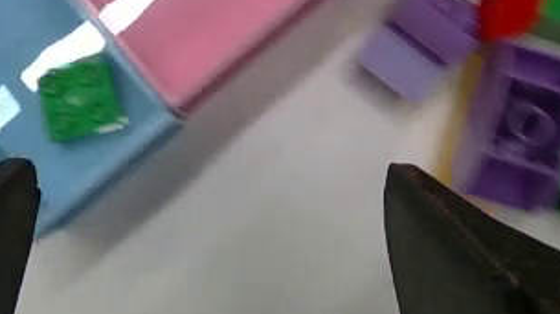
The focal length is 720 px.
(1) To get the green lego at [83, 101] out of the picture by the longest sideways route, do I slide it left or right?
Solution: Right.
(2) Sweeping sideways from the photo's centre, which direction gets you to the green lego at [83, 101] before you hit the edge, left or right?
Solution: Left.
